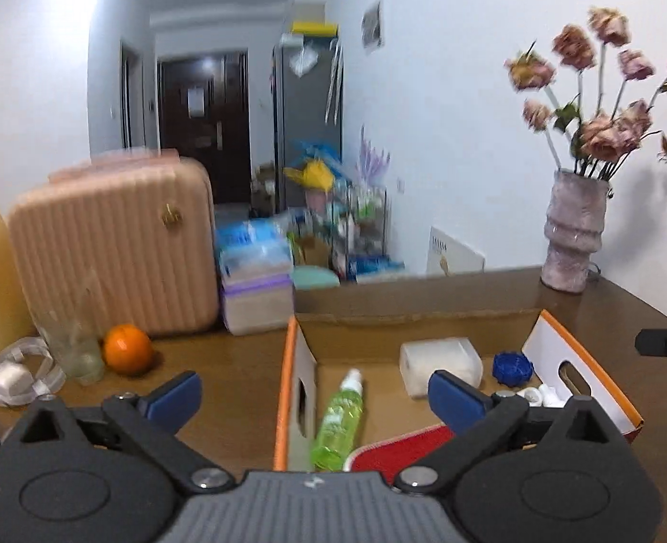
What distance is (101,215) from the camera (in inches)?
14.57

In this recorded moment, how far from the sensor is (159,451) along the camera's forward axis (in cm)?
6.3

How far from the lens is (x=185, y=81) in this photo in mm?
3789

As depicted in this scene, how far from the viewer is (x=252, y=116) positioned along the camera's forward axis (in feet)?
13.749

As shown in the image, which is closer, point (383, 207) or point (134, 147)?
point (383, 207)

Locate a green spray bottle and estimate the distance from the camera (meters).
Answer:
[337, 421], 0.302 meters

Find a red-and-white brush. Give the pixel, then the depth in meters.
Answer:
(394, 450), 0.262 meters

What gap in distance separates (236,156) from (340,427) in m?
4.531

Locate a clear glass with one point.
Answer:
(72, 349)

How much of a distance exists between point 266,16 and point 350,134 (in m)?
2.500

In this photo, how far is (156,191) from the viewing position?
38.5cm

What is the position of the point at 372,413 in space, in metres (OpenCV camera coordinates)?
(0.042, 0.147, 0.350)

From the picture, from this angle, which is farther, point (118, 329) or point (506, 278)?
point (506, 278)

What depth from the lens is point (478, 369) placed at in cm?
36.3

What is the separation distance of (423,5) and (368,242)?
1416 millimetres

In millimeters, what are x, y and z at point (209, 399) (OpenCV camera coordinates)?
(-137, 142, 362)

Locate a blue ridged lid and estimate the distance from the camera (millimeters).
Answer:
[514,369], 383 millimeters

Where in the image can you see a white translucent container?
(440, 366)

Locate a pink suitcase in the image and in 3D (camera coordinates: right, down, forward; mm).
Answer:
(117, 254), at (-273, -24, 394)

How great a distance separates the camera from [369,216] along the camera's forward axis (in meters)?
2.023

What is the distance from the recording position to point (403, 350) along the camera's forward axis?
0.402 m

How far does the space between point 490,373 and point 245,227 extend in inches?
15.82

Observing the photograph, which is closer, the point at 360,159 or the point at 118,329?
the point at 118,329
